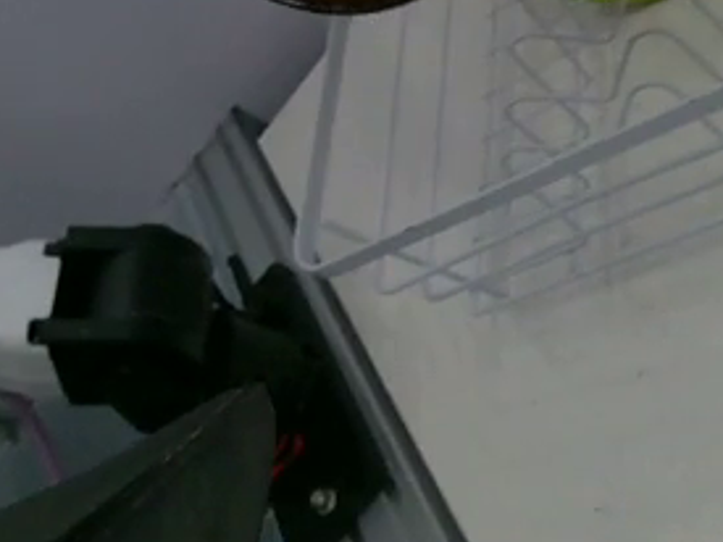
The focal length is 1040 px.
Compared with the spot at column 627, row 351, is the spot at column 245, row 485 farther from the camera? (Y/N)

N.

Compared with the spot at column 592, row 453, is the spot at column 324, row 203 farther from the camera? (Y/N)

Y.

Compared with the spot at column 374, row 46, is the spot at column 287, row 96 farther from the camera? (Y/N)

Y.

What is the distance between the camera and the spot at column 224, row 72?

About 31.7 inches.

